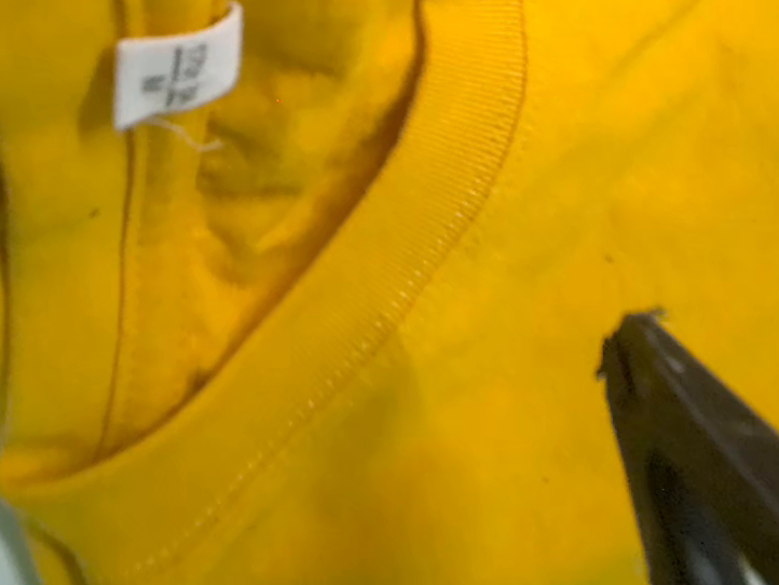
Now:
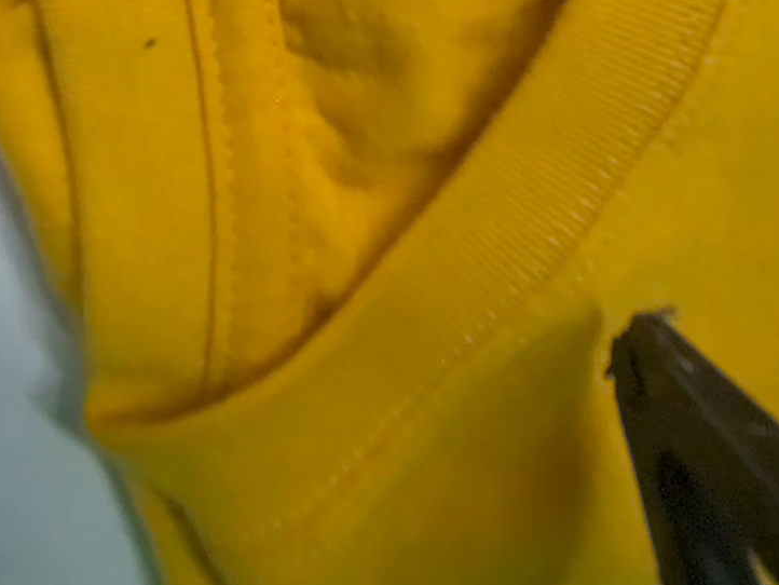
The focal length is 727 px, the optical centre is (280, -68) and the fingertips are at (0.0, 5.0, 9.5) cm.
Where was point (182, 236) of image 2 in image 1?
[95, 335]
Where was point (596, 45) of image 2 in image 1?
[415, 178]
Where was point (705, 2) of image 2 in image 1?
[495, 148]
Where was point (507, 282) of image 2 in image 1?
[342, 356]
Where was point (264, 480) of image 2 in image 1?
[142, 523]
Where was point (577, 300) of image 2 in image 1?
[395, 373]
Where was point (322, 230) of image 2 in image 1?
[204, 320]
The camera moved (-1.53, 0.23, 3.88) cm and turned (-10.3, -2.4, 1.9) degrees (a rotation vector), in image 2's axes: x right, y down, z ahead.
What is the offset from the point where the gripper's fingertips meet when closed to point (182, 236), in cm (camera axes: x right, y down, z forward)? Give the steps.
In image 1: (95, 335)
Lens distortion: small, but non-square pixels can throw off triangulation
Estimated depth ≈ 9.5 cm
Right of the camera ≈ -1.3 cm
Down from the camera ≈ 3.7 cm
Offset = (right, down, depth) − fingertips = (-1.3, 3.7, 9.5) − (0.0, 5.0, 9.5) = (-1.3, -1.3, 0.0) cm
Would the fingertips close on that exact spot? maybe
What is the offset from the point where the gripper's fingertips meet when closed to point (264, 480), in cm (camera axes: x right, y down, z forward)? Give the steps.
In image 1: (142, 523)
Lens distortion: small
With the camera's turn undone = (142, 523) rotated by (10.3, 2.4, -1.9) degrees = (203, 332)
Disparity in y = 332 − 480 = -148 px
Pixels from centre = 332 − (-68) = 400 px
Depth = (focal length × move down − pixels from centre × move ahead) ÷ disparity = (727 × 0.23 − 400 × 3.88) ÷ (-148) = (167.21 − 1552) ÷ (-148) = -1384.79 ÷ (-148) = 9.4 cm
Right of the camera ≈ -0.2 cm
Down from the camera ≈ 6.7 cm
Offset = (right, down, depth) − fingertips = (-0.2, 6.7, 9.4) − (0.0, 5.0, 9.5) = (-0.2, 1.7, -0.1) cm
Would the fingertips close on that exact spot? maybe
